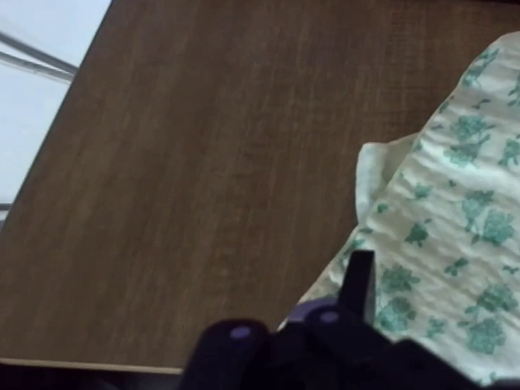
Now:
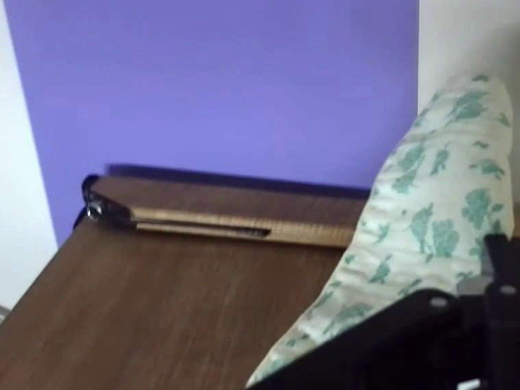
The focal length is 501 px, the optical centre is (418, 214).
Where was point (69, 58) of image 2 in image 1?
out of view
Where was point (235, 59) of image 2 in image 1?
out of view
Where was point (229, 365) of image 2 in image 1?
[315, 99]
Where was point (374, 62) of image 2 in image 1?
out of view
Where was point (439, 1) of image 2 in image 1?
out of view
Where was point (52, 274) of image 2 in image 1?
[119, 10]
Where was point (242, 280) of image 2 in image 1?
[313, 20]
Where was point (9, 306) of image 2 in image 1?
[75, 63]
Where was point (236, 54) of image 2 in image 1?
out of view
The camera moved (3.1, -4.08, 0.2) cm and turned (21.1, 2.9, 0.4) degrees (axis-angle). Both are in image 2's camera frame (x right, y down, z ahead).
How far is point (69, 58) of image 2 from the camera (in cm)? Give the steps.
In image 1: out of view, so can't triangulate
Depth by eye ≈ 32.8 cm
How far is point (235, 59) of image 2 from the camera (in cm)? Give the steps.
In image 1: out of view, so can't triangulate
Depth by eye ≈ 33.1 cm
